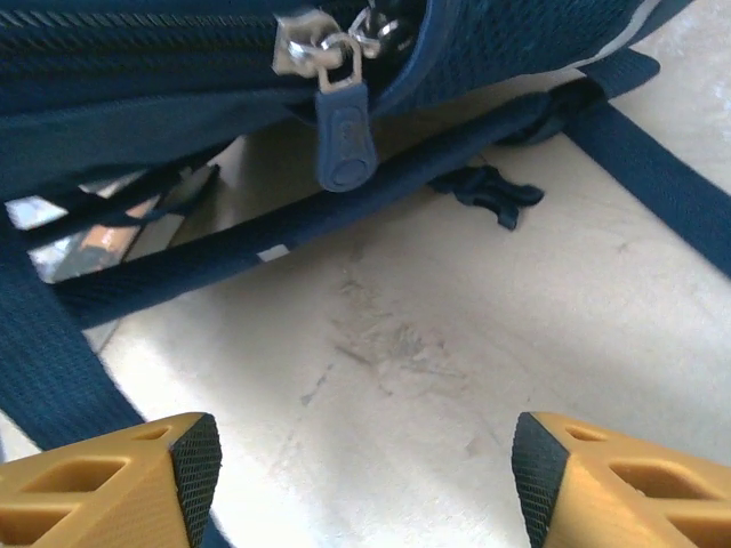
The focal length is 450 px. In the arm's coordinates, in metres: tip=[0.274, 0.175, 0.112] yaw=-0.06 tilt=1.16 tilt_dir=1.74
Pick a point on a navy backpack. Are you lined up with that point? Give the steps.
Navy backpack: at (160, 69)
Where the gripper would land, going straight down: (489, 506)
Offset right in the picture: about -0.028 m
Offset up in the picture: about 0.074 m
Picture right, in the arm's axes = (cos(yaw), sin(yaw)) = (cos(-0.06), sin(-0.06)) = (0.998, -0.060)
Picture up, in the arm's axes = (-sin(yaw), cos(yaw)) = (0.060, 0.998)
Move = offset right * picture right + offset up * picture up = -0.028 * (0.998, -0.060) + 0.074 * (0.060, 0.998) = (-0.024, 0.076) m
New position = tip + move = (0.274, 0.175) + (-0.024, 0.076) = (0.250, 0.251) m
Length of the move = sqrt((-0.024)^2 + 0.076^2) = 0.080 m
Lined up (within 0.02 m)? 0.080 >= 0.02, so no
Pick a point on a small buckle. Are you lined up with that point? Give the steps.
Small buckle: at (493, 192)
Where the gripper would land, going straight down: (489, 506)
Offset right in the picture: about 0.027 m
Offset up in the picture: about 0.145 m
Picture right, in the arm's axes = (cos(yaw), sin(yaw)) = (cos(-0.06), sin(-0.06)) = (0.998, -0.060)
Picture up, in the arm's axes = (-sin(yaw), cos(yaw)) = (0.060, 0.998)
Move = offset right * picture right + offset up * picture up = 0.027 * (0.998, -0.060) + 0.145 * (0.060, 0.998) = (0.036, 0.143) m
New position = tip + move = (0.274, 0.175) + (0.036, 0.143) = (0.310, 0.318) m
Length of the move = sqrt(0.036^2 + 0.143^2) = 0.147 m
Lined up (within 0.02 m)? 0.147 >= 0.02, so no
